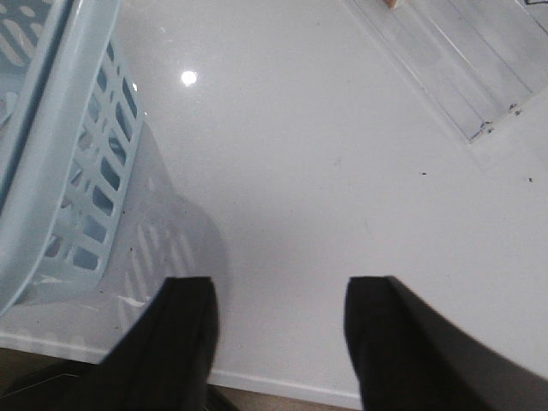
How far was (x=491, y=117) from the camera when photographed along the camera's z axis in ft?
1.205

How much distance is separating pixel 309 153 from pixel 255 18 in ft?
0.463

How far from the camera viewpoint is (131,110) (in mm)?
312

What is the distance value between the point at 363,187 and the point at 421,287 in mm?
89

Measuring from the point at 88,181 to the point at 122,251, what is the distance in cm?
9.2

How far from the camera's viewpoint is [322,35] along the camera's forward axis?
0.386m

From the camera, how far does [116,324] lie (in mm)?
305

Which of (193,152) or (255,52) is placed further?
(255,52)

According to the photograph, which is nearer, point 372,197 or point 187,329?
point 187,329

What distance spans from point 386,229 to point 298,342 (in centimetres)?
11.0

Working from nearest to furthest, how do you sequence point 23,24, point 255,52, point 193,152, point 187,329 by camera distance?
point 187,329 → point 23,24 → point 193,152 → point 255,52

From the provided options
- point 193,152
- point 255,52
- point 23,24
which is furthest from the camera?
point 255,52

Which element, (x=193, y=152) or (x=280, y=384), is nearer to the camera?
(x=280, y=384)

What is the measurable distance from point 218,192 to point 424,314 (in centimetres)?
25.6

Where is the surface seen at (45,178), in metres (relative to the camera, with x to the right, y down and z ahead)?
(-0.080, -0.006, 0.150)

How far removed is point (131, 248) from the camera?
322 mm

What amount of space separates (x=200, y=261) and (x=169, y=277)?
0.026m

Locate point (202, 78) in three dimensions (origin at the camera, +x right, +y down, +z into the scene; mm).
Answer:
(-60, -102, 368)

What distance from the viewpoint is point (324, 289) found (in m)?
0.319

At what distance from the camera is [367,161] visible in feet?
1.151

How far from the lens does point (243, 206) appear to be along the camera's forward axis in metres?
0.335

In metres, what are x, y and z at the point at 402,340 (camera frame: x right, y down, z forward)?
(0.028, 0.031, 0.091)

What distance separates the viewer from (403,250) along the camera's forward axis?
330mm
